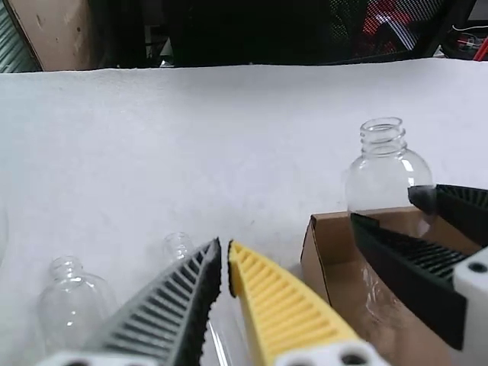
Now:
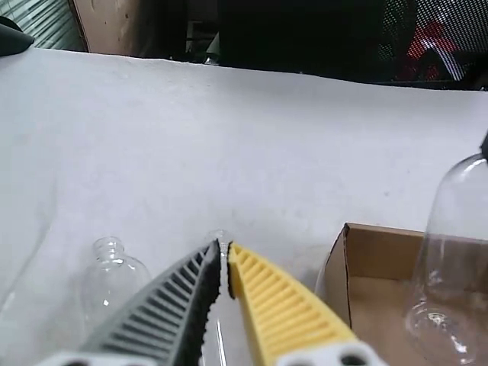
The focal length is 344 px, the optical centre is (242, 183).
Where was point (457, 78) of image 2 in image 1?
[410, 47]
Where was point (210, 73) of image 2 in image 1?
[161, 76]
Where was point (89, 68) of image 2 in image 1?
[36, 86]
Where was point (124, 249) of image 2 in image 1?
[82, 267]
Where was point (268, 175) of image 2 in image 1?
[227, 170]
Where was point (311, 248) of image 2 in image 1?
[276, 236]
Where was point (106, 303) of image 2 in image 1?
[69, 323]
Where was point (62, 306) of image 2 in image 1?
[23, 333]
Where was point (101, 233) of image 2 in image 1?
[57, 253]
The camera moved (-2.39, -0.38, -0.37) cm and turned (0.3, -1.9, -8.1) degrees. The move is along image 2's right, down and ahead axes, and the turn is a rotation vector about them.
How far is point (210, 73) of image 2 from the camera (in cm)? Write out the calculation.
Same point in image 1: (161, 76)
Lens distortion: small
With the camera's turn undone = (161, 76) rotated by (-0.3, 1.9, 8.1) degrees = (189, 69)
Parallax in x = 189 - 210 = -21 px
Pixels from centre = 189 - 242 = -53 px
Depth = (focal length × move right - pixels from centre × move ahead) / parallax = (344 × (-2.39) - (-53) × (-0.37)) / (-21) = (-822.16 - 19.61) / (-21) = -841.77 / (-21) = 40.1 cm
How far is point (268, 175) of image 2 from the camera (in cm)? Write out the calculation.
Same point in image 1: (227, 170)
Lens distortion: small
With the camera's turn undone = (227, 170) rotated by (-0.3, 1.9, 8.1) degrees = (240, 171)
Parallax in x = 240 - 268 = -28 px
Pixels from centre = 240 - 242 = -2 px
Depth = (focal length × move right - pixels from centre × move ahead) / parallax = (344 × (-2.39) - (-2) × (-0.37)) / (-28) = (-822.16 - 0.74) / (-28) = -822.9 / (-28) = 29.4 cm
